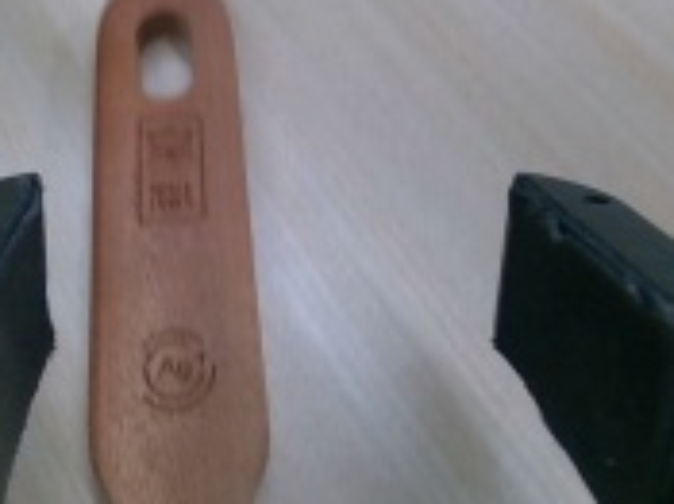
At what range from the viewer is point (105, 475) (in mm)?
115

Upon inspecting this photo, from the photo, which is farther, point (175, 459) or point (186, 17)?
point (186, 17)

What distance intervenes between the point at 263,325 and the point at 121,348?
2.3cm

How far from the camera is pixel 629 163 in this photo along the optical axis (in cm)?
15.3

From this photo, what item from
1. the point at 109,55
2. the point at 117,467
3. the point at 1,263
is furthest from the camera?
the point at 109,55

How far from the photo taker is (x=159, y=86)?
0.150 meters

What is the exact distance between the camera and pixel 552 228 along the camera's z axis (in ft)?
0.303

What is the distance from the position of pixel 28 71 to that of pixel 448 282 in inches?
3.34

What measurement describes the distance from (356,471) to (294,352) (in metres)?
0.019

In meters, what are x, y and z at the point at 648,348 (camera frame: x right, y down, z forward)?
(0.026, 0.008, 0.078)

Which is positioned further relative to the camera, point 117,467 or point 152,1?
point 152,1

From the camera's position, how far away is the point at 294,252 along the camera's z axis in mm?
139

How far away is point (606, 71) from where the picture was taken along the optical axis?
0.162 m

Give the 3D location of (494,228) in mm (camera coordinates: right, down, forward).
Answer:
(25, -4, 145)

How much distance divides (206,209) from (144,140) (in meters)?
0.017

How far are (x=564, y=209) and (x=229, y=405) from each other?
0.054m

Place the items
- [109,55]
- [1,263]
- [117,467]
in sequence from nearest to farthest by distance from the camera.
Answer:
[1,263], [117,467], [109,55]

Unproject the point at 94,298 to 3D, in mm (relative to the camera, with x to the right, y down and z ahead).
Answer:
(-37, 7, 126)

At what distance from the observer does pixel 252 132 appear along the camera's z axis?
0.485 feet

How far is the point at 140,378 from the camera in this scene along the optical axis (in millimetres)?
119

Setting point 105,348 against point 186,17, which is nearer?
point 105,348

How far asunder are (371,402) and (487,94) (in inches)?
2.44

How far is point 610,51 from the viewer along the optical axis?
6.46 inches
